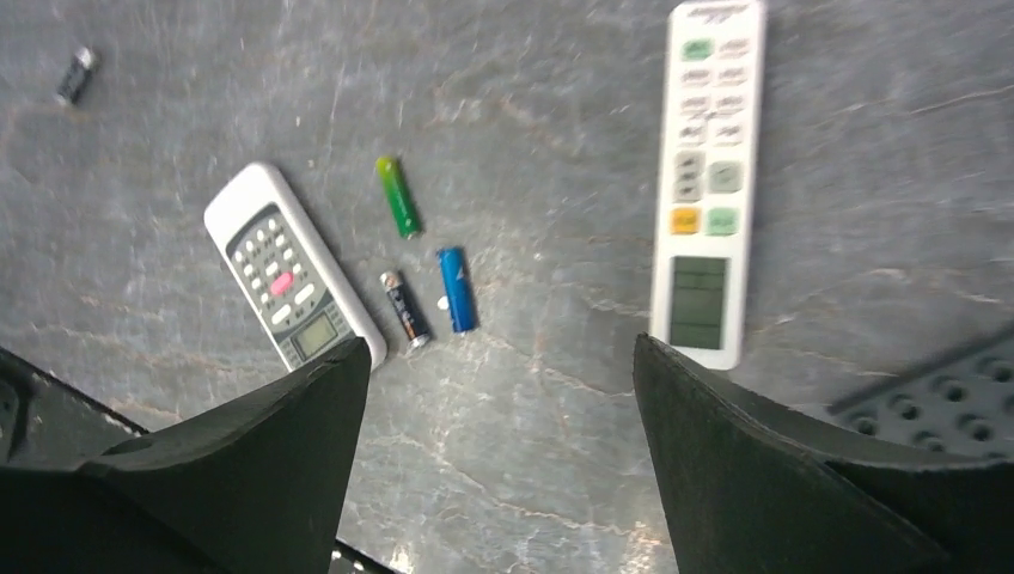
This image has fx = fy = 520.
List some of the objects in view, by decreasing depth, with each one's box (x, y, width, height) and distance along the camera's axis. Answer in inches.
- black battery: [55, 48, 44, 58]; 13.1 in
- white remote control: [204, 163, 183, 208]; 11.0 in
- black battery: [380, 271, 52, 79]; 10.4 in
- green battery: [375, 157, 47, 82]; 10.4 in
- blue battery: [436, 248, 41, 84]; 10.1 in
- white remote control: [650, 0, 115, 370]; 8.1 in
- black perforated plastic part: [829, 331, 185, 127]; 7.6 in

